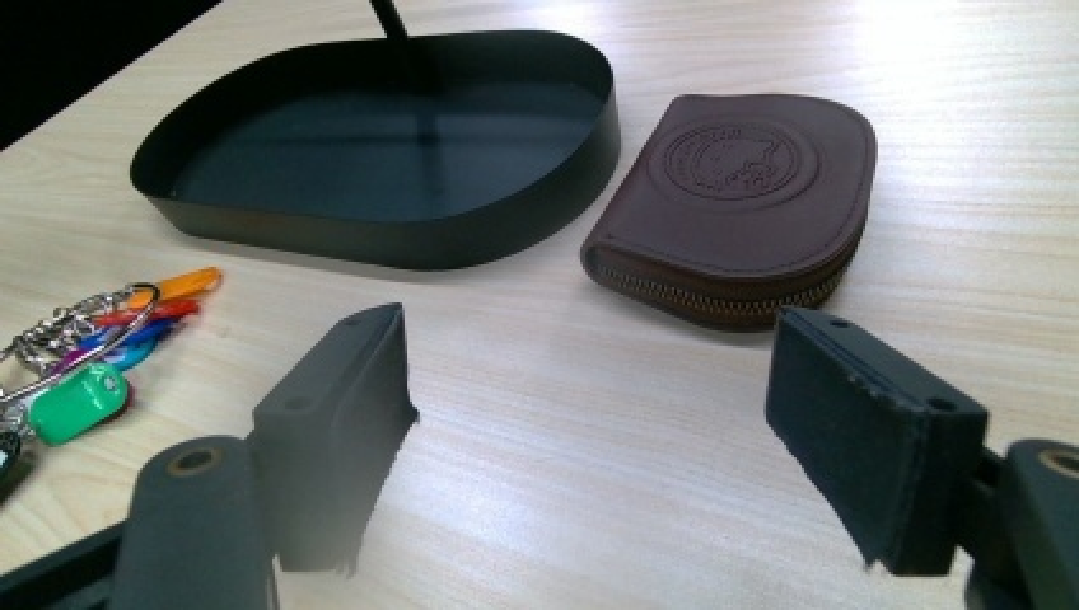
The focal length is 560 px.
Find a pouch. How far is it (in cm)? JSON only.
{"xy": [744, 202], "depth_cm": 18.8}
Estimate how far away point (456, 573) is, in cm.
15.7
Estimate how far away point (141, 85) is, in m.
0.497
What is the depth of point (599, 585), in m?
0.147
